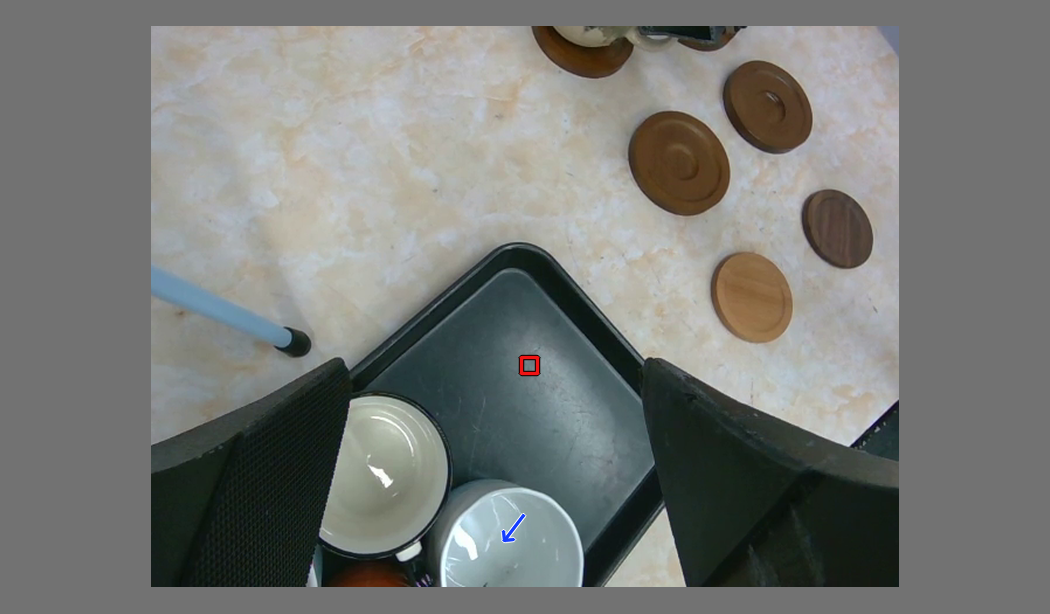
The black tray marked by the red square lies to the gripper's right.
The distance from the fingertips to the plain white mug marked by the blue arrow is 11in.
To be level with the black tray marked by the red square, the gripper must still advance 6in.
